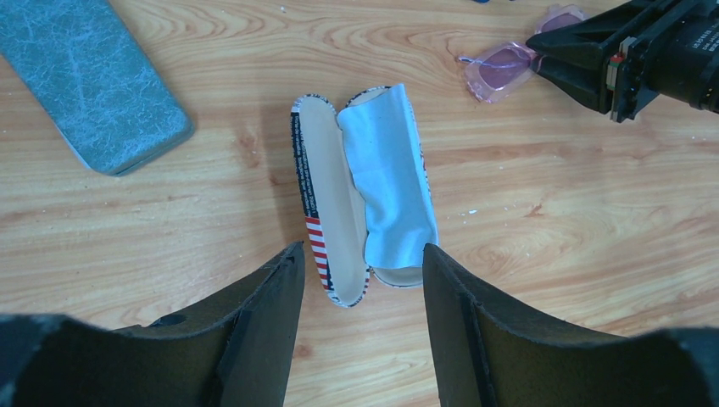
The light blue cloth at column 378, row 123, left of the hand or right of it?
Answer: Right.
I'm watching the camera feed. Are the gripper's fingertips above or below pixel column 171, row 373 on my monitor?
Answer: Above.
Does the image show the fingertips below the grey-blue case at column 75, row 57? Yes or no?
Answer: Yes.
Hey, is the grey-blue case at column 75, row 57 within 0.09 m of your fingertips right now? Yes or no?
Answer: No.
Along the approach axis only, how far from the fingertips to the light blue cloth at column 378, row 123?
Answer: ~152 mm.
